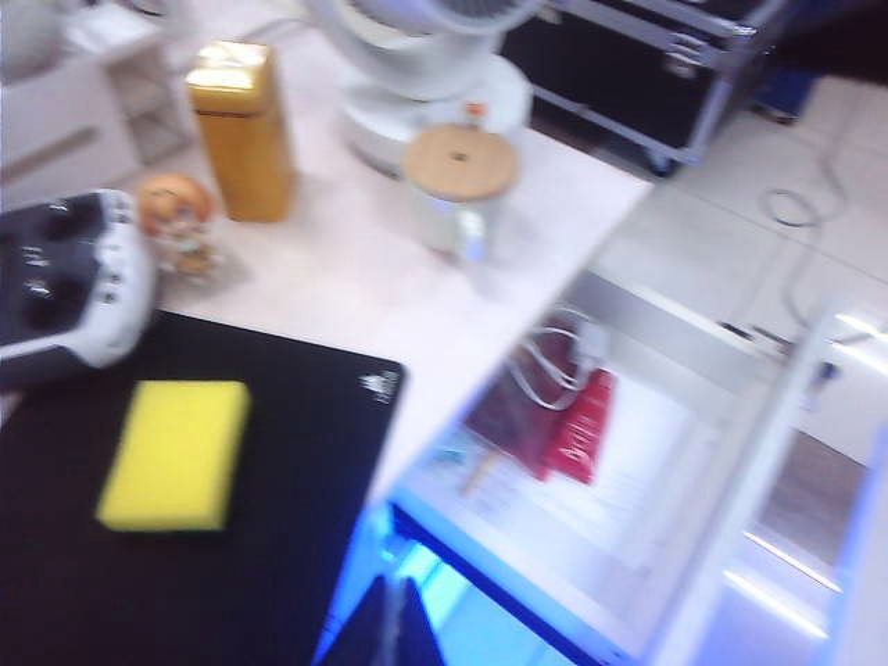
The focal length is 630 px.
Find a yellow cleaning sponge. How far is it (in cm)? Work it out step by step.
Position in the image: (171, 475)
Opposite edges: (157, 530), (188, 382)
Apparent size = √((188 - 157)² + (530 - 382)²) = 151 px
True size ≈ 10.1 cm
Depth = focal length × true size / apparent size = 630 × 10.1 / 151 = 42.1 cm
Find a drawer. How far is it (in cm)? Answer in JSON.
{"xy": [612, 562], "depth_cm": 58.4}
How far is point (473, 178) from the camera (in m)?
0.532
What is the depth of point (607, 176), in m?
0.675
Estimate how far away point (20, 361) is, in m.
0.436
